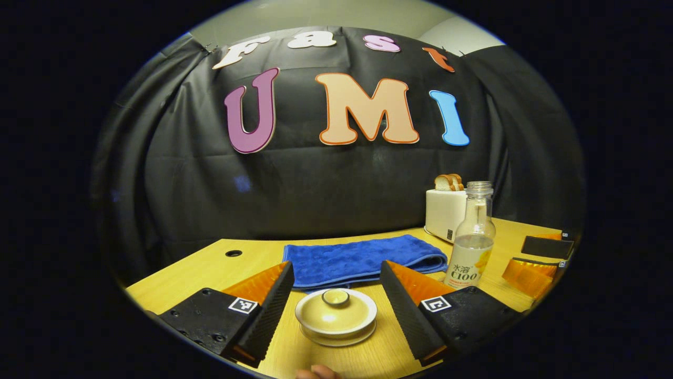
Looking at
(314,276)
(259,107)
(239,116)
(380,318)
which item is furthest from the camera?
(239,116)

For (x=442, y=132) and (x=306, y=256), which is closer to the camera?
(x=306, y=256)

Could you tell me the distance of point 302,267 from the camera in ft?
1.007

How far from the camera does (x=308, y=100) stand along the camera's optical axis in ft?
1.553

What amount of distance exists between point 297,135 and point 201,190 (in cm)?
43.2

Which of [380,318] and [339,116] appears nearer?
[380,318]

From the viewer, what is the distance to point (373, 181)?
525mm

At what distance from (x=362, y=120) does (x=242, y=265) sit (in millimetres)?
580

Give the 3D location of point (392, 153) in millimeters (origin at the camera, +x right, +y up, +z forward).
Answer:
(182, 146, 513)

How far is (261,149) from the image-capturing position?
1.553 feet

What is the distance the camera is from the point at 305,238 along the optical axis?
0.552 m

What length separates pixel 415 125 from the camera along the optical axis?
1.665 ft

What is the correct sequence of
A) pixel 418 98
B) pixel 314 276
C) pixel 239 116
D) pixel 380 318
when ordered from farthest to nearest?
pixel 418 98 → pixel 239 116 → pixel 314 276 → pixel 380 318

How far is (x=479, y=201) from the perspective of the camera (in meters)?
0.151

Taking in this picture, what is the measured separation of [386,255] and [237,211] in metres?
0.501

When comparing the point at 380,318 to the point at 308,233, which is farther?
the point at 308,233

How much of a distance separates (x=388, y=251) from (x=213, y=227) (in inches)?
23.82

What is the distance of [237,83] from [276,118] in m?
0.314

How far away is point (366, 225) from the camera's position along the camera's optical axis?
0.552 meters

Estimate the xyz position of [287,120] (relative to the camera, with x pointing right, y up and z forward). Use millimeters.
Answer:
(-158, 267, 478)

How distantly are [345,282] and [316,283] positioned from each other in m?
0.050

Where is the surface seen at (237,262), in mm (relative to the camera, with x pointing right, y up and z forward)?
(-260, -205, 352)

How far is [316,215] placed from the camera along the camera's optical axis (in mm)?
537
